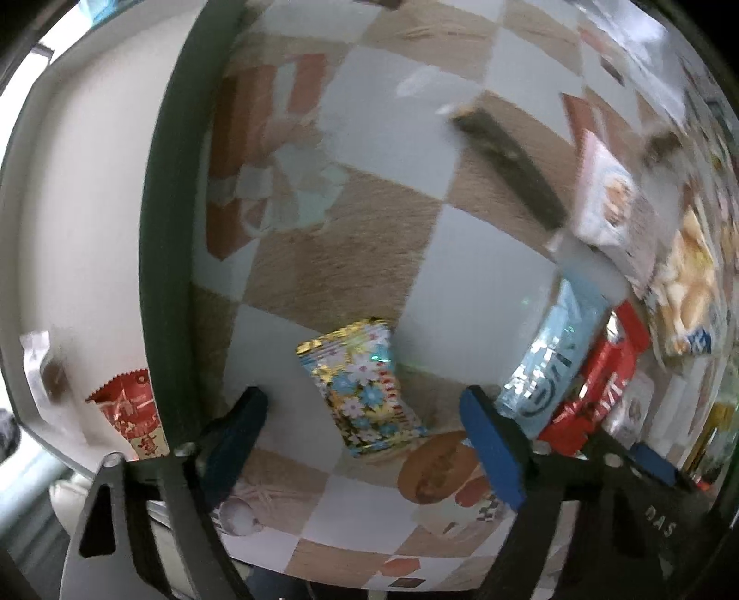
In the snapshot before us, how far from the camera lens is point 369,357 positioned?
10.3 cm

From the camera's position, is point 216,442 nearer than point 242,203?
Yes

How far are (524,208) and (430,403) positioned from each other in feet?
0.315

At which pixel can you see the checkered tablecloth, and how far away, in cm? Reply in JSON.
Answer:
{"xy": [370, 259], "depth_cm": 10.7}

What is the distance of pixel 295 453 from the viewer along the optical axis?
0.124 metres

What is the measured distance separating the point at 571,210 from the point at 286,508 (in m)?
0.218

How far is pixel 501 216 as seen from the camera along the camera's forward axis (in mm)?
105

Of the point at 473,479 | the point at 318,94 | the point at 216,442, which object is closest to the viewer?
the point at 216,442

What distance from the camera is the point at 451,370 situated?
0.384 feet

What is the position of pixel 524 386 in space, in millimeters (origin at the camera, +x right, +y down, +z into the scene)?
(77, 35, 120)

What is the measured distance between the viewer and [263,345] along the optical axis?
0.113 metres

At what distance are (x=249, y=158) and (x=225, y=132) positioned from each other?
0.020 metres

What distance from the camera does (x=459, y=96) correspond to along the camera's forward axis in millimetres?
91

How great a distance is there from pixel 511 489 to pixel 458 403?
6.3 cm

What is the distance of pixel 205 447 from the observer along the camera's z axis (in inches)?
2.41

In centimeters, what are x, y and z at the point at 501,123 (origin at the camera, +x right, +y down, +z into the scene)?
(5.9, -8.4, 9.4)

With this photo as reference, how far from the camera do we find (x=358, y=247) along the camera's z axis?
0.106 m

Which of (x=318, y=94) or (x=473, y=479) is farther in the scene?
(x=473, y=479)
